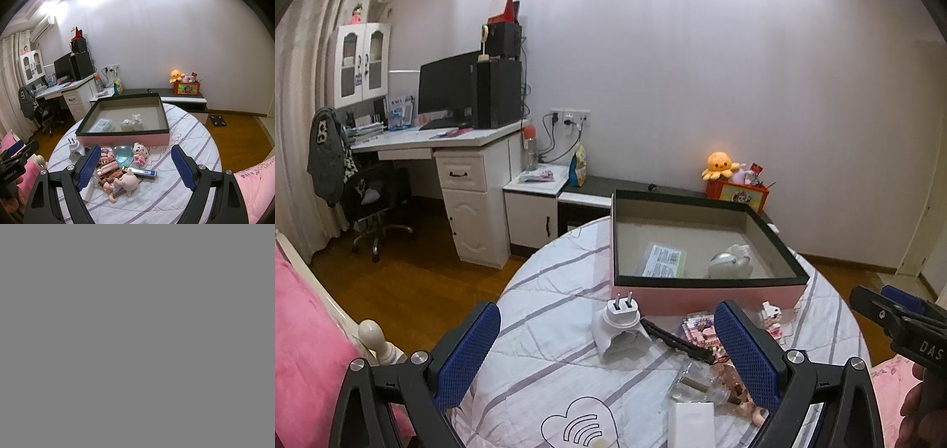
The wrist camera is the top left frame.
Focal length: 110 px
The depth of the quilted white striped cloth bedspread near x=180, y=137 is 0.294 metres.
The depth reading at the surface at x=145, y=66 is 1.284 metres.
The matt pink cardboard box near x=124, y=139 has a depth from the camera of 0.280 metres.
